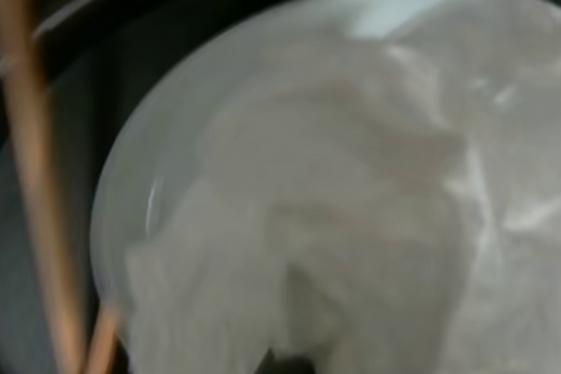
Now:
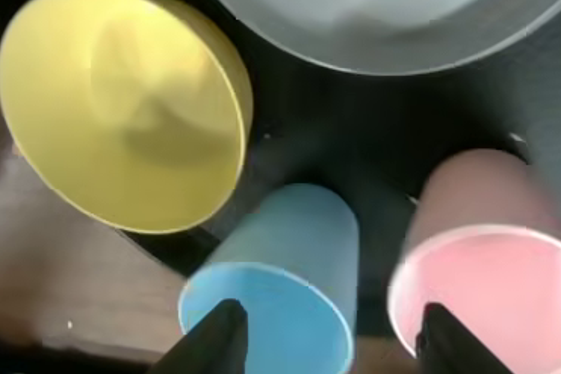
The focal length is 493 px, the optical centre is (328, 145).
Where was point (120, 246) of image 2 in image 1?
out of view
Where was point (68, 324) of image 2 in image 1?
out of view
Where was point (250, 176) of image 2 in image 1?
out of view
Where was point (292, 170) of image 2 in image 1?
out of view
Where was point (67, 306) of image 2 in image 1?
out of view
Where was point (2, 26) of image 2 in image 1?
out of view
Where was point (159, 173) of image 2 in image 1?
out of view
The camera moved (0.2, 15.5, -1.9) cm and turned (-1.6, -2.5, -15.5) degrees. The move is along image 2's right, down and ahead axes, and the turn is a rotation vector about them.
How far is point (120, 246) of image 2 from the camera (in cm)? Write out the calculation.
In image 1: out of view, so can't triangulate
Depth ≈ 32.3 cm
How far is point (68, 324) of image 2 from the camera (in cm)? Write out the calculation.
In image 1: out of view, so can't triangulate
Depth ≈ 37.2 cm
